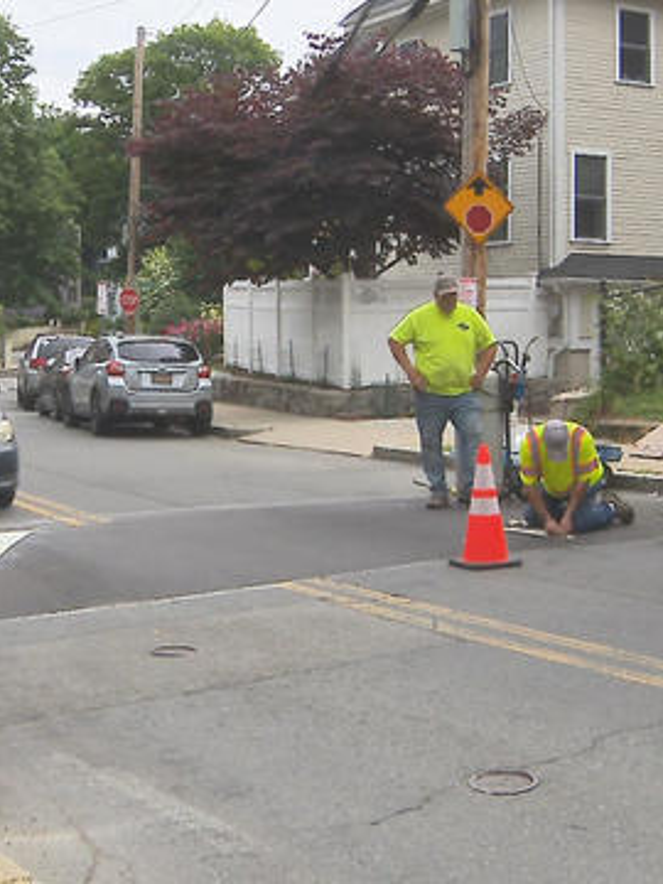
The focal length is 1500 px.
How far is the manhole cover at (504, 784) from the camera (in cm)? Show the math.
Edges: (467, 782), (539, 782)
Actual span ≈ 26.2 cm
Apparent span = 539 - 467 = 72 px
Distance = focal length · actual span / apparent span = 1500 · 26.2 / 72 = 545.8 cm
